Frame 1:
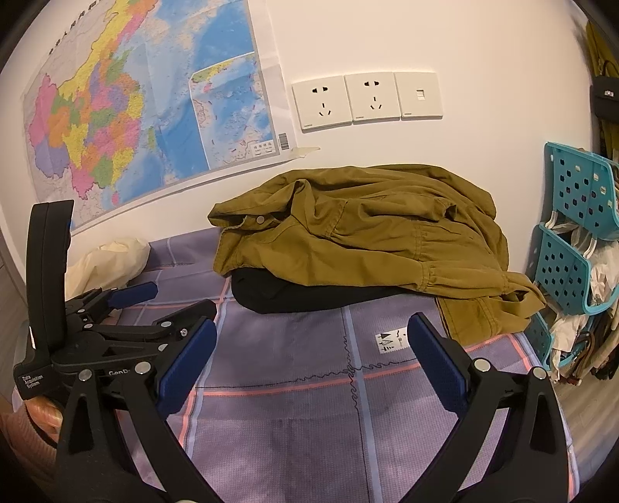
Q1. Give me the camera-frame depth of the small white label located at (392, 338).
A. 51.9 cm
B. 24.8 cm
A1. B

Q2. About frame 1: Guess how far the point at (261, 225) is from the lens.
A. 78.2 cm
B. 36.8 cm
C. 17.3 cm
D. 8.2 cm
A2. B

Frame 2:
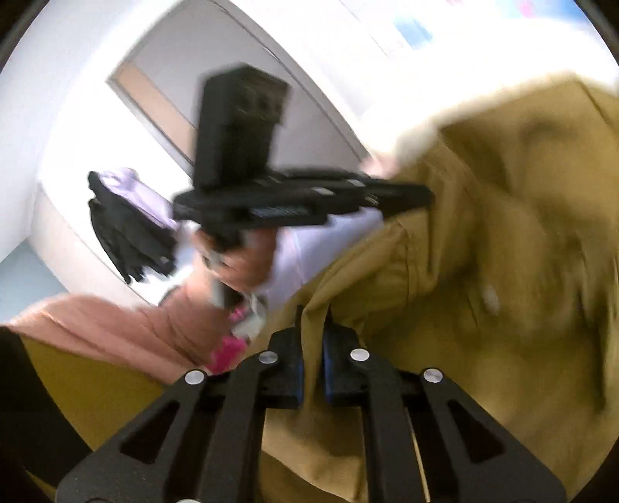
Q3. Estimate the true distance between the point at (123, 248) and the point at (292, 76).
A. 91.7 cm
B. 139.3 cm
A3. B

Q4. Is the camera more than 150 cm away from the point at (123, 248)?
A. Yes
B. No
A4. B

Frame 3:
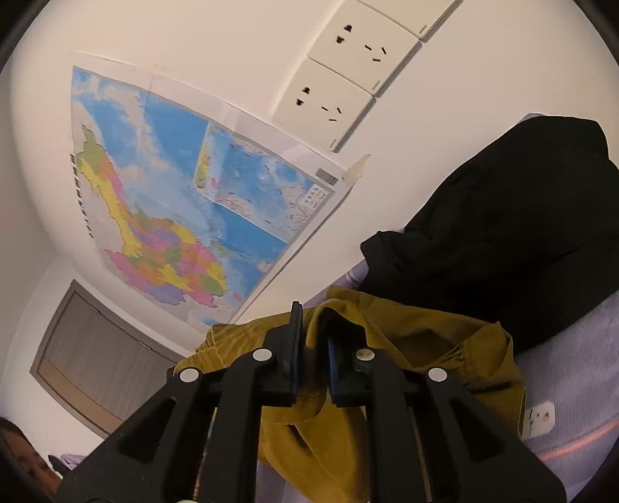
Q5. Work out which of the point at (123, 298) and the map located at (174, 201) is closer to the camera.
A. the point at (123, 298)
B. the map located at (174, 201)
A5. B

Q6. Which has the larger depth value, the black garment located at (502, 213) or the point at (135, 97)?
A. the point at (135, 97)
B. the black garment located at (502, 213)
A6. A

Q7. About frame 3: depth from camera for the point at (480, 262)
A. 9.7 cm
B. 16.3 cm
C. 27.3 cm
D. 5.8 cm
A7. B

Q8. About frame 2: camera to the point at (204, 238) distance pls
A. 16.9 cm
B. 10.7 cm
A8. A

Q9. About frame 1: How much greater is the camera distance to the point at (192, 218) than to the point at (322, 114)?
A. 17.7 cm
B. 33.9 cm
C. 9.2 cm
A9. C

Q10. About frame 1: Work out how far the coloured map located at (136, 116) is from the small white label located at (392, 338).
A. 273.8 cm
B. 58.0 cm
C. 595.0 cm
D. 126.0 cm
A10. B

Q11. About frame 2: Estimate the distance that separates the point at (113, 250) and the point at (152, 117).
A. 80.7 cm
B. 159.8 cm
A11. A

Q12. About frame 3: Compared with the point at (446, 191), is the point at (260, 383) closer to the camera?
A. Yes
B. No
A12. A

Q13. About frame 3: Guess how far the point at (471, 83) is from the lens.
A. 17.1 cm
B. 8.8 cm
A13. A

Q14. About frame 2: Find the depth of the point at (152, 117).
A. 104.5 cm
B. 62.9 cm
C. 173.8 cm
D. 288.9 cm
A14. A

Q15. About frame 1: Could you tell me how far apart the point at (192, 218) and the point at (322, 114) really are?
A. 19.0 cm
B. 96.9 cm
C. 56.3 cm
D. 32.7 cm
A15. D

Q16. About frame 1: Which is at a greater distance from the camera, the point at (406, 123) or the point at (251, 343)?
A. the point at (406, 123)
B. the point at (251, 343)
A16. A

